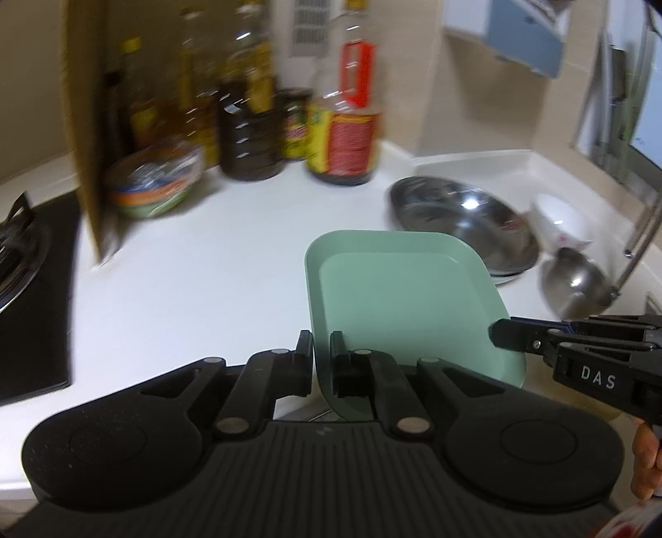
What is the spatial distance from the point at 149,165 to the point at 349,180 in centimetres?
28.9

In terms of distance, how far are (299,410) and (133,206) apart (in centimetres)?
32.2

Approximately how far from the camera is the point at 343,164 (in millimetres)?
444

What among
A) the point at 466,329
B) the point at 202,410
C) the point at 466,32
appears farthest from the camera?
the point at 466,32

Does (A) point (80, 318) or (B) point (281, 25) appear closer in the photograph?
(A) point (80, 318)

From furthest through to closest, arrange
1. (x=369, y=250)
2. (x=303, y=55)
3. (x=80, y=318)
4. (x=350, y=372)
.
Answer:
(x=303, y=55)
(x=80, y=318)
(x=369, y=250)
(x=350, y=372)

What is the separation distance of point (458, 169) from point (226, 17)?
18.57 inches

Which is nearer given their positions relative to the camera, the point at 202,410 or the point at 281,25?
the point at 202,410

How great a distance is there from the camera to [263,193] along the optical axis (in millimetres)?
445

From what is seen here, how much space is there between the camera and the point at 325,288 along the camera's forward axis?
196 millimetres

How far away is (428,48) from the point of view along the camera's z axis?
34.0 centimetres

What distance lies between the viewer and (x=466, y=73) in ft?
1.25

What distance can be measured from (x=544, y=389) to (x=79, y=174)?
1.708 feet

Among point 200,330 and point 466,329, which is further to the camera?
point 200,330

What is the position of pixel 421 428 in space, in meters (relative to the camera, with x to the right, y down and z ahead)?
(0.021, 0.036, 0.059)

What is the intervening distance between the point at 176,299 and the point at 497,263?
1.214 ft

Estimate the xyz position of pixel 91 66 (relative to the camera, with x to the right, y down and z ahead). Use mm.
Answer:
(-318, -268, 268)

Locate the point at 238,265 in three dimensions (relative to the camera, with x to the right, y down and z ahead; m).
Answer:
(-0.094, 0.002, 0.332)

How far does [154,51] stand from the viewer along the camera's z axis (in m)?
0.35

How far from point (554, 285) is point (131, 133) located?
0.65 meters

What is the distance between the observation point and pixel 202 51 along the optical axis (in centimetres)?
36.5

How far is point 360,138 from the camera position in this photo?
1.372ft

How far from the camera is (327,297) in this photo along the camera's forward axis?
192 mm
